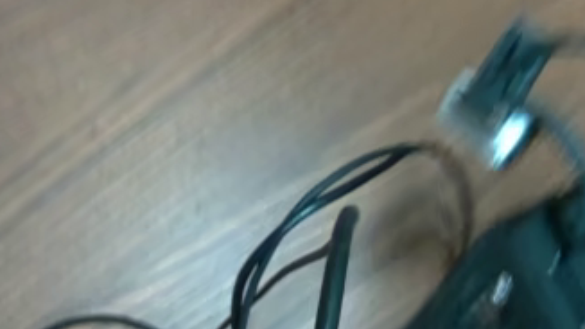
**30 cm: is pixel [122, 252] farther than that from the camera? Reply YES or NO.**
YES

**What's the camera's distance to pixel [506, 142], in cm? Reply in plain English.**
Relative to the camera, pixel [506, 142] sits at a depth of 23 cm.

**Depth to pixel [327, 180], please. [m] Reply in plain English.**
From the lens, pixel [327, 180] is about 0.40 m away.

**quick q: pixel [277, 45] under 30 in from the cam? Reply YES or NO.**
YES

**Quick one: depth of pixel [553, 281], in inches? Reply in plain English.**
Relative to the camera, pixel [553, 281] sits at a depth of 7 in.

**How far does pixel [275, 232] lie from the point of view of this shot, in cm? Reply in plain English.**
The distance between the lens and pixel [275, 232] is 38 cm.

